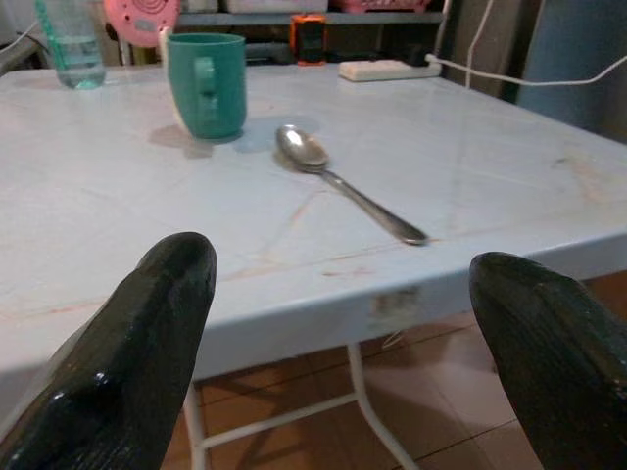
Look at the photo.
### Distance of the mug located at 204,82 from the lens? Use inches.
roughly 13.8 inches

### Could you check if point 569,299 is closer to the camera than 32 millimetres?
nope

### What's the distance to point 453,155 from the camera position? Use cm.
roughly 40.0 centimetres

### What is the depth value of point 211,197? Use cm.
roughly 31.3 centimetres

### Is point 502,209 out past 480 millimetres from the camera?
nope

